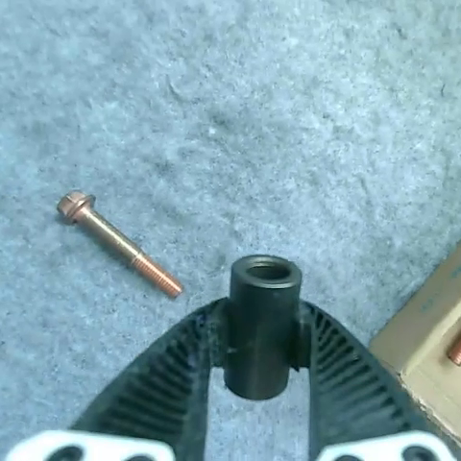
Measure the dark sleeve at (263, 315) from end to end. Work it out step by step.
Physical size ≈ 4.0 cm
Endpoints: (255, 400), (269, 255)
Size in pixels = √((269 − 255)² + (400 − 255)²) = 146 px
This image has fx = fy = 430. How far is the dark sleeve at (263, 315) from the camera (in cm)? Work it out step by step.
Distance from the camera = focal length × physical size / size in pixels = 430 × 4.0 / 146 = 11.8 cm
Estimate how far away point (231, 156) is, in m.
0.237
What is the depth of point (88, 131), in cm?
23.0
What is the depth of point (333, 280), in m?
0.241
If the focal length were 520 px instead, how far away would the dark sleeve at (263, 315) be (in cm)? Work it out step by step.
Distance from the camera = focal length × physical size / size in pixels = 520 × 4.0 / 146 = 14.2 cm
